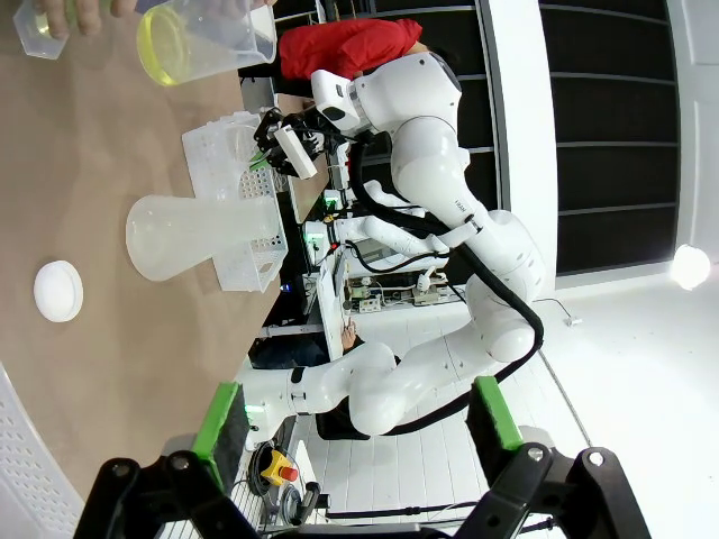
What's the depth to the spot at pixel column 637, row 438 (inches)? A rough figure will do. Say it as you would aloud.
one hundred five inches
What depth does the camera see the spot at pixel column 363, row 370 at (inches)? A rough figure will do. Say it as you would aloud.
thirty-five inches
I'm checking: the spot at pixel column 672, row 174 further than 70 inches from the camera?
yes
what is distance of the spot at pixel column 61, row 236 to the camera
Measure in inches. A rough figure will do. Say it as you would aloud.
twelve inches
